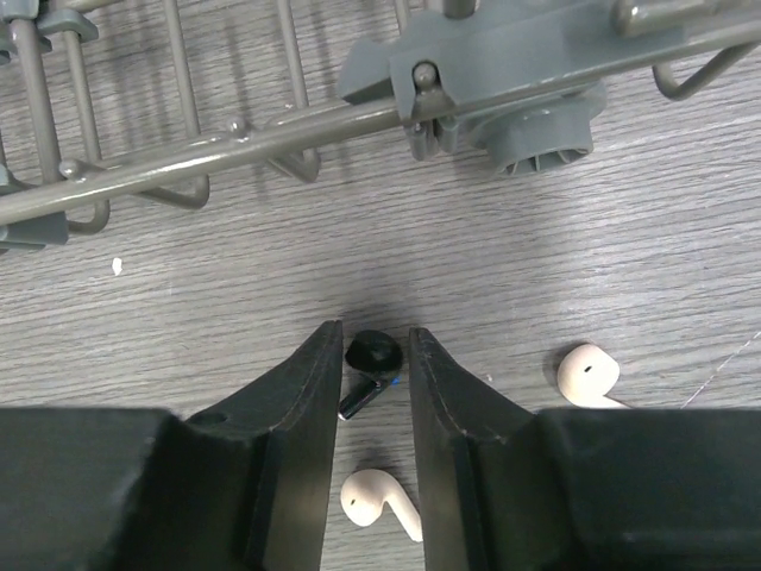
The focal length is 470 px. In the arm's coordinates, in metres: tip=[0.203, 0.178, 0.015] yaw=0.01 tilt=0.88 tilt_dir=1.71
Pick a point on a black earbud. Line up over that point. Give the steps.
Black earbud: pixel (372, 351)
Where the gripper would land: (373, 341)
Offset right in the picture ≈ 0.000 m
Offset up in the picture ≈ -0.003 m
Picture right, in the arm's axes = (cos(yaw), sin(yaw)) = (cos(0.01), sin(0.01)) = (1.000, 0.010)
Picture up, in the arm's axes = (-sin(yaw), cos(yaw)) = (-0.010, 1.000)
Move = offset right × picture right + offset up × picture up = 0.000 × (1.000, 0.010) + (-0.003) × (-0.010, 1.000) = (0.000, -0.003) m
Target = tip + move = (0.203, 0.178) + (0.000, -0.003) = (0.203, 0.175) m
Distance to move = √(0.000² + (-0.003)²) = 0.003 m
Lined up to begin with (within 0.02 m)? 0.003 < 0.02, so yes
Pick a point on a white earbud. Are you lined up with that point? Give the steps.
White earbud: pixel (378, 496)
Where the gripper would land: (373, 341)
Offset right in the picture ≈ 0.003 m
Offset up in the picture ≈ -0.048 m
Picture right, in the arm's axes = (cos(yaw), sin(yaw)) = (cos(0.01), sin(0.01)) = (1.000, 0.010)
Picture up, in the arm's axes = (-sin(yaw), cos(yaw)) = (-0.010, 1.000)
Move = offset right × picture right + offset up × picture up = 0.003 × (1.000, 0.010) + (-0.048) × (-0.010, 1.000) = (0.003, -0.048) m
Target = tip + move = (0.203, 0.178) + (0.003, -0.048) = (0.206, 0.130) m
Distance to move = √(0.003² + (-0.048)²) = 0.048 m
Lined up (within 0.02 m)? 0.048 ≥ 0.02, so no
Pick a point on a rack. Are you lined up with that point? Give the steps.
Rack: pixel (238, 148)
Where the gripper would land: (373, 341)
Offset right in the picture ≈ -0.009 m
Offset up in the picture ≈ 0.039 m
Picture right, in the arm's axes = (cos(yaw), sin(yaw)) = (cos(0.01), sin(0.01)) = (1.000, 0.010)
Picture up, in the arm's axes = (-sin(yaw), cos(yaw)) = (-0.010, 1.000)
Move = offset right × picture right + offset up × picture up = -0.009 × (1.000, 0.010) + 0.039 × (-0.010, 1.000) = (-0.009, 0.039) m
Target = tip + move = (0.203, 0.178) + (-0.009, 0.039) = (0.194, 0.217) m
Distance to move = √((-0.009)² + 0.039²) = 0.040 m
Lined up (within 0.02 m)? 0.040 ≥ 0.02, so no
